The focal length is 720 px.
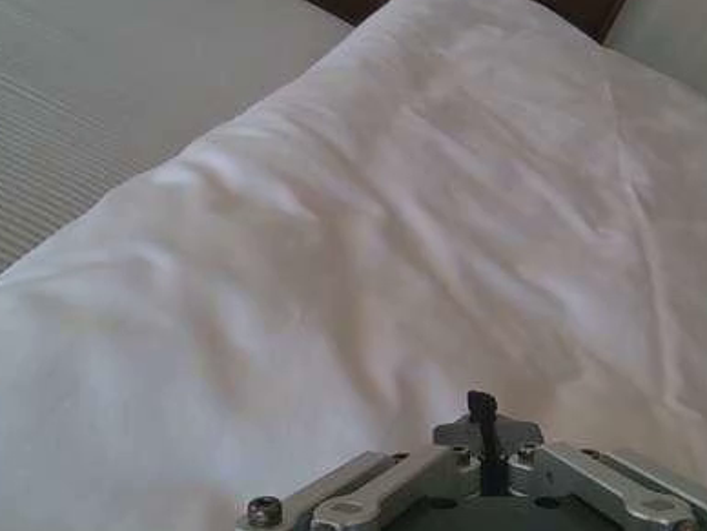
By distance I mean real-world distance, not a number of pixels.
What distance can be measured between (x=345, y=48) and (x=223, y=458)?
60.6 cm

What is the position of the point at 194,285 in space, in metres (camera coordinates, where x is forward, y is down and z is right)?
(0.297, 0.008, -0.063)

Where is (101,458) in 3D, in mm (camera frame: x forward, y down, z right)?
(225, 58, -75)

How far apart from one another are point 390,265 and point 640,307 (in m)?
0.17

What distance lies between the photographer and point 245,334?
11.13 inches

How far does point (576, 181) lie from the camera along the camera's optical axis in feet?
1.94

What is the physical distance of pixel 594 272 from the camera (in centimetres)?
45.1

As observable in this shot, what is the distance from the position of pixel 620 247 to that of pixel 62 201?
448 mm

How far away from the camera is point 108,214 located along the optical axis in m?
0.35

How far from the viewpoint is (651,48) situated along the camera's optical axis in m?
3.19

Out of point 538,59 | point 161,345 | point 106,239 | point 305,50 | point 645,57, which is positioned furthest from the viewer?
point 645,57

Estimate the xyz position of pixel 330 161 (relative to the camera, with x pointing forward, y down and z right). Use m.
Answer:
(0.453, -0.064, -0.013)

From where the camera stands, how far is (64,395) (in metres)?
0.24

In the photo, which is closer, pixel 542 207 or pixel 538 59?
pixel 542 207

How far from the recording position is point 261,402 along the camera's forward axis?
10.20 inches

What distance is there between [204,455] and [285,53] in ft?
3.24

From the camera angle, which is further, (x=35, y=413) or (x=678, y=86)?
(x=678, y=86)

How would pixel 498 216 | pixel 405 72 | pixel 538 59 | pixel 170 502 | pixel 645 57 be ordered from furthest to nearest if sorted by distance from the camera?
1. pixel 645 57
2. pixel 538 59
3. pixel 405 72
4. pixel 498 216
5. pixel 170 502

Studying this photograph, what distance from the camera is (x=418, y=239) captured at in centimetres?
41.4

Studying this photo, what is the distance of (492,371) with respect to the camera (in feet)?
1.07

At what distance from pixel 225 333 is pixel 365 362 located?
5.7cm

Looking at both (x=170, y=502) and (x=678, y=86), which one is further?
(x=678, y=86)

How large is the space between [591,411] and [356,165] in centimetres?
22.1
